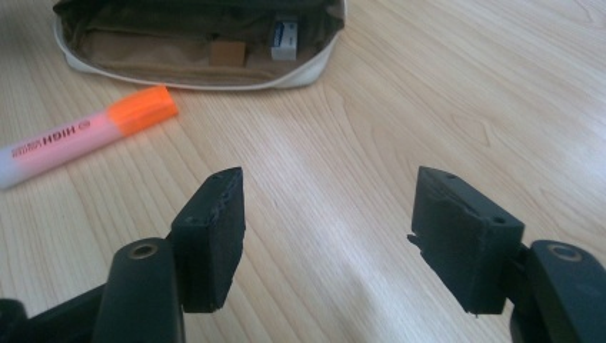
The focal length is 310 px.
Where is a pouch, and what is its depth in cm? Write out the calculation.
Position in the image: (196, 45)
Edges: (59, 45), (333, 45)
Span in the image = 333 - 59 = 274 px
Physical span ≈ 20.2 cm
Depth = focal length · physical span / span in the image = 310 · 20.2 / 274 = 22.9 cm
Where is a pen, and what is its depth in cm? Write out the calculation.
Position in the image: (43, 152)
Edges: (77, 120), (90, 151)
Span in the image = √((90 - 77)² + (151 - 120)²) = 34 px
Physical span ≈ 2.1 cm
Depth = focal length · physical span / span in the image = 310 · 2.1 / 34 = 19.1 cm
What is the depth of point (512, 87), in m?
0.22
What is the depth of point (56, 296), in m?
0.16
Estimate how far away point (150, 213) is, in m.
0.18
